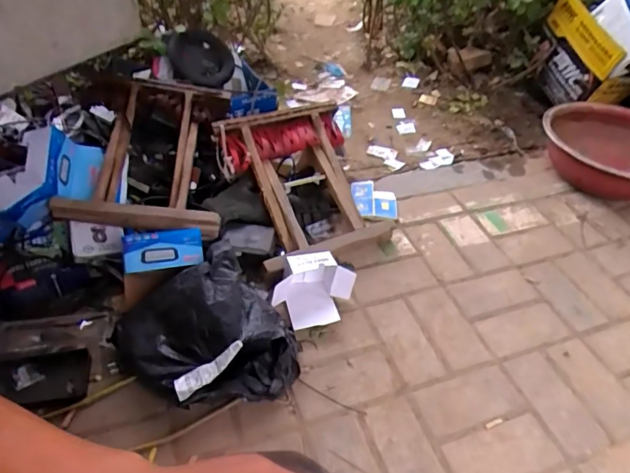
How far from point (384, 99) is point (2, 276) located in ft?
4.390

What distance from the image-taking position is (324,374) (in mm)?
846

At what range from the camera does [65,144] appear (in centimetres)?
100.5

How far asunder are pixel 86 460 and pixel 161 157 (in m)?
0.927

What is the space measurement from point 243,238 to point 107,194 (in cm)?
30.4

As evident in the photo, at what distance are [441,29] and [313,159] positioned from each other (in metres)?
0.964

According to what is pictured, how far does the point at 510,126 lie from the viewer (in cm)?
157.6

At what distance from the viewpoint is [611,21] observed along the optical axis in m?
1.309

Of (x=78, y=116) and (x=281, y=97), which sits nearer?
(x=78, y=116)

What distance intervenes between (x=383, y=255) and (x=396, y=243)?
0.158 feet

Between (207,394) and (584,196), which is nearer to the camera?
(207,394)

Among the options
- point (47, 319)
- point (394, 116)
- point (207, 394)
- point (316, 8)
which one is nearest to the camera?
point (207, 394)

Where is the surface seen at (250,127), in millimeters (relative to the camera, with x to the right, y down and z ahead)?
(-158, -265, 1127)

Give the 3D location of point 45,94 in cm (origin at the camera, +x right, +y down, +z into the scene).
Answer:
(-67.4, -35.6, 115.9)

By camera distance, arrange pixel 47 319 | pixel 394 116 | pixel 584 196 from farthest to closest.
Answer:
1. pixel 394 116
2. pixel 584 196
3. pixel 47 319

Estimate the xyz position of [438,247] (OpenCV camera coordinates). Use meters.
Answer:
(0.296, 0.027, 1.103)

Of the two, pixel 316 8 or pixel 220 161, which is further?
pixel 316 8

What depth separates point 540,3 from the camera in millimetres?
1552

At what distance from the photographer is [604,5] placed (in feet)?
4.339

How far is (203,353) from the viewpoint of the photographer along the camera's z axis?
2.541 feet

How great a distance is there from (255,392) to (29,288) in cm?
51.7

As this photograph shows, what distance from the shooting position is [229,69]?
4.281ft

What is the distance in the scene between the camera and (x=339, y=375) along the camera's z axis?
0.844 metres
